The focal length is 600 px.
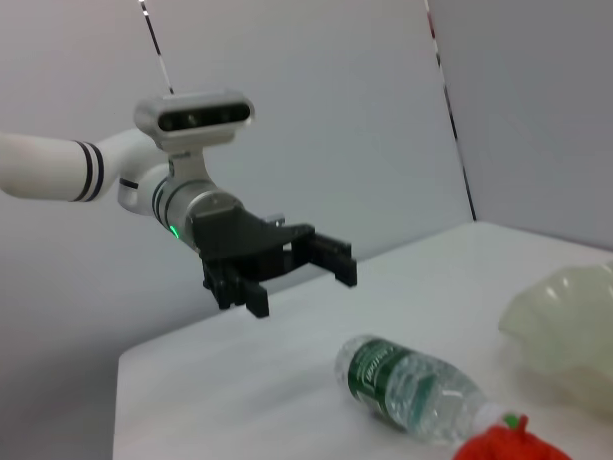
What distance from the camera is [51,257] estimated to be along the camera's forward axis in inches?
33.64

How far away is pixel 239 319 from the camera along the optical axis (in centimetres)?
86.8

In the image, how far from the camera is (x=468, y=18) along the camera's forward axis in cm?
84.1

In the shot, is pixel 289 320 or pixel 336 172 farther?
pixel 336 172

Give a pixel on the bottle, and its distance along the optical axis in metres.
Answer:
(412,387), 0.465 metres

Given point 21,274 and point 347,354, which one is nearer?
point 347,354

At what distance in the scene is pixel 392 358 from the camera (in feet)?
1.627

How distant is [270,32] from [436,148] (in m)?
0.317

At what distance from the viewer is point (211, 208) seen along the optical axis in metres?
0.480

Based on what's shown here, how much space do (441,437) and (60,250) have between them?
61.0cm

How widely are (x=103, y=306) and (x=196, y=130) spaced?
0.517 metres

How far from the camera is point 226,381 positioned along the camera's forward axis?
68.2 centimetres

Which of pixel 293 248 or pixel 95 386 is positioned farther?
pixel 95 386

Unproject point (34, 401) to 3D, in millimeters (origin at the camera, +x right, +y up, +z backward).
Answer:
(-390, -246, -883)

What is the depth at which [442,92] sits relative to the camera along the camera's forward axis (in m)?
0.954

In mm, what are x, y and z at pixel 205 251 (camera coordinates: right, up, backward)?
(-74, -16, -443)

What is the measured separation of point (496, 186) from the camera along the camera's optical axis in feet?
3.005

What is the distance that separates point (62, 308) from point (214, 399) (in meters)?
0.339
